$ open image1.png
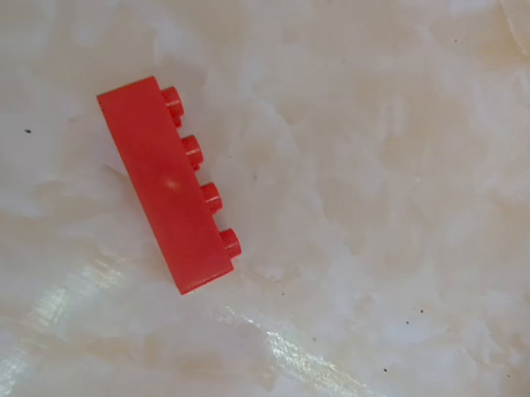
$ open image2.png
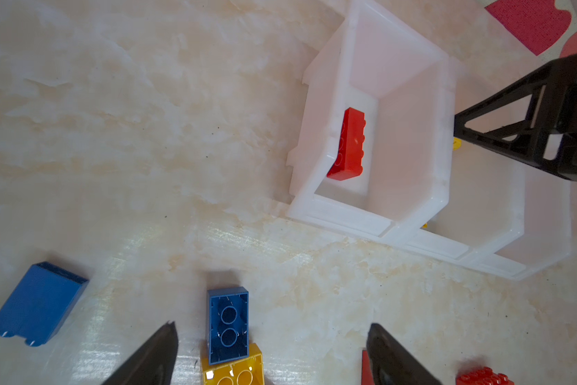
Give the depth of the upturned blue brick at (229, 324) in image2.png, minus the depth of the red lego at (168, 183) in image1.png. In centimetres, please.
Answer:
2.8 cm
